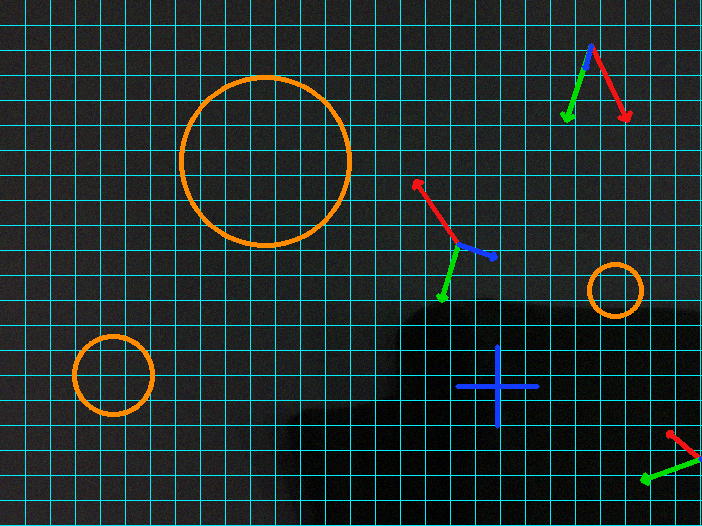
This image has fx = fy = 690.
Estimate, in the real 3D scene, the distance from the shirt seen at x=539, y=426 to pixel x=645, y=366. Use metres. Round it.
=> ~0.10 m
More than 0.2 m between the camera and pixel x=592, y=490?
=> Yep
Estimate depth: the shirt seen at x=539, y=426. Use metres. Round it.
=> ~0.27 m
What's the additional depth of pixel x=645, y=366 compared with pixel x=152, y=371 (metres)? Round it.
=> ~0.13 m
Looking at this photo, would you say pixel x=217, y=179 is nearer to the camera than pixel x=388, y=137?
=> Yep
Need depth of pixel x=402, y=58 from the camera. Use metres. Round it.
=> ~0.42 m
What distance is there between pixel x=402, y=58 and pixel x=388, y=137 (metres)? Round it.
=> ~0.08 m
